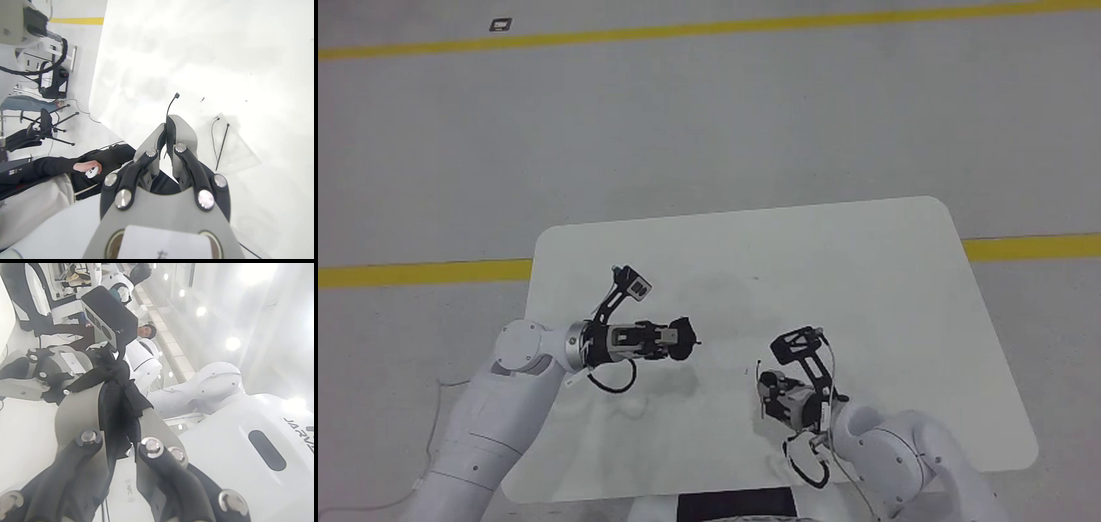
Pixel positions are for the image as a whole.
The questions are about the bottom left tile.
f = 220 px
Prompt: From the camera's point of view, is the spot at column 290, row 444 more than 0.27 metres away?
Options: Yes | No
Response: Yes

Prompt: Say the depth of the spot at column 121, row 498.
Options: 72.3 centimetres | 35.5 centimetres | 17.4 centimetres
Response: 35.5 centimetres

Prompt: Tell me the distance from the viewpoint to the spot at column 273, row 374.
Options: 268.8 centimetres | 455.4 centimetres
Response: 455.4 centimetres

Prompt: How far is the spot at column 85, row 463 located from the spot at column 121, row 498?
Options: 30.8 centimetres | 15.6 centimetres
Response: 30.8 centimetres

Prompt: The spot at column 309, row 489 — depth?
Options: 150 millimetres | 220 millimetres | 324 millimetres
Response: 324 millimetres

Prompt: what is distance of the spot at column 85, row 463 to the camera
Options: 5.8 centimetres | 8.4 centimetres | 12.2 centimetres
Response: 8.4 centimetres

